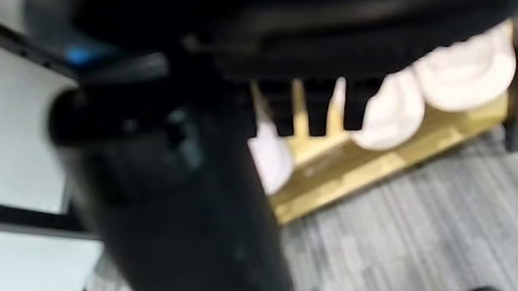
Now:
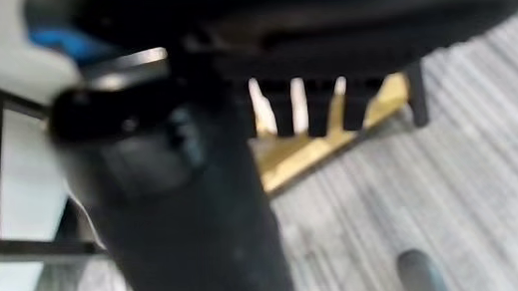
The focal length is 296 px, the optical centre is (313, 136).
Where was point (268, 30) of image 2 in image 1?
on the gripper
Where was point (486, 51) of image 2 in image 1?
out of view
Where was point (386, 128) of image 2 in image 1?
[470, 148]
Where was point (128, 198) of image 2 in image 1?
on the gripper
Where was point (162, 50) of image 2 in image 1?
moved
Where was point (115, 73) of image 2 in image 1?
moved
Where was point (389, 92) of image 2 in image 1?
[482, 110]
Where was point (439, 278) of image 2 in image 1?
out of view
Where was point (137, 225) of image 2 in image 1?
on the gripper
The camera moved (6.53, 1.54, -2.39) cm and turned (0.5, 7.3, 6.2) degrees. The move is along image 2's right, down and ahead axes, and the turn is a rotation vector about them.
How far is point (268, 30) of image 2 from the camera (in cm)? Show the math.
In image 1: it moves with the camera, so can't triangulate
Depth by eye ~ 5.0 cm
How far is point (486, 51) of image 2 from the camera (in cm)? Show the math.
In image 1: out of view, so can't triangulate
Depth by eye ~ 56.3 cm
